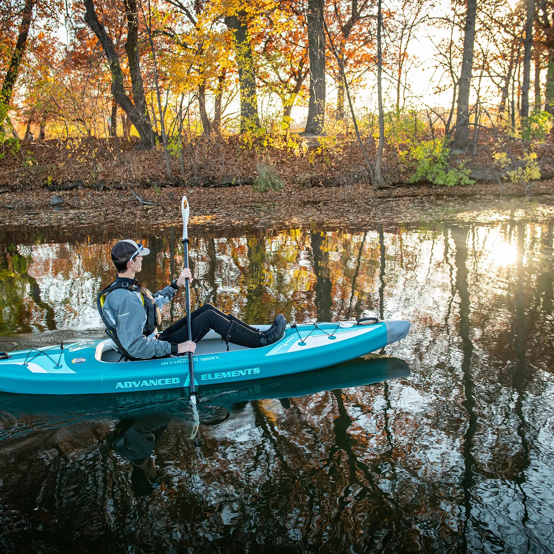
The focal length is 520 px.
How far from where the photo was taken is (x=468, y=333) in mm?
5207

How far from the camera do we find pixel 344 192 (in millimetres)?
15844

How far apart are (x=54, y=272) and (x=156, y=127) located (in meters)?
11.8

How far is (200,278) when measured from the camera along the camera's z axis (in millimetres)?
7496

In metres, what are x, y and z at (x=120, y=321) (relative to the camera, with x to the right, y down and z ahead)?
(-1.16, 0.33, 3.91)

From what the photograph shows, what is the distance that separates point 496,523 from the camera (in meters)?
2.70

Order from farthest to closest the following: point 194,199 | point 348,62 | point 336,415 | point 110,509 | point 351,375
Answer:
1. point 348,62
2. point 194,199
3. point 351,375
4. point 336,415
5. point 110,509

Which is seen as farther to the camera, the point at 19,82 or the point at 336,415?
the point at 19,82

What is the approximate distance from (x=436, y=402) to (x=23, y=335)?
418cm

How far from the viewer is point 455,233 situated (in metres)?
10.0

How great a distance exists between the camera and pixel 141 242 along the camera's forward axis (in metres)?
10.5

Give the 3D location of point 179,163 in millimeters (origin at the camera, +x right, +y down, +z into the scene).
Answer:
(-3245, -3782, 17531)

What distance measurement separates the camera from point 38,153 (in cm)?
1958

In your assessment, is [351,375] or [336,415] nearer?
[336,415]

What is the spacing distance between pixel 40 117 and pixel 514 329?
21618 mm

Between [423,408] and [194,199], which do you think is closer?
[423,408]

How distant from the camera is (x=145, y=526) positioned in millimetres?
2754

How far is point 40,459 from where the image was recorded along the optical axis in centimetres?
343

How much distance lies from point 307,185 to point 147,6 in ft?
26.1

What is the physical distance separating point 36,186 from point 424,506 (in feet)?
60.0

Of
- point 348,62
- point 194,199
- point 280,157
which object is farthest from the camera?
point 348,62

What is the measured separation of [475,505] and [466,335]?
2.56m

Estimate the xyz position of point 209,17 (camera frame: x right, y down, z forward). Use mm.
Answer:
(-2091, -8083, 16328)
